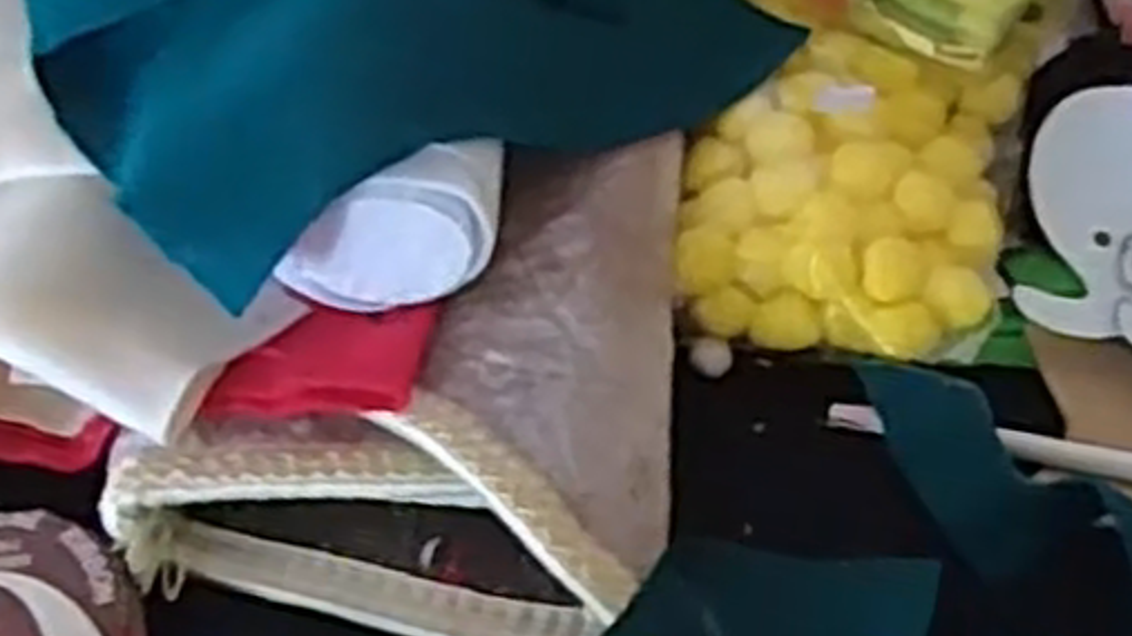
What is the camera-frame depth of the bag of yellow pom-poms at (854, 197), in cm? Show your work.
Edge pixels: (679, 201), (1006, 201)
Physical size across the view ≈ 11.6 cm
Apparent size = 1006 - 679 = 327 px
Focal length ≈ 1560 px
Depth = focal length · physical size / apparent size = 1560 · 11.6 / 327 = 55.3 cm
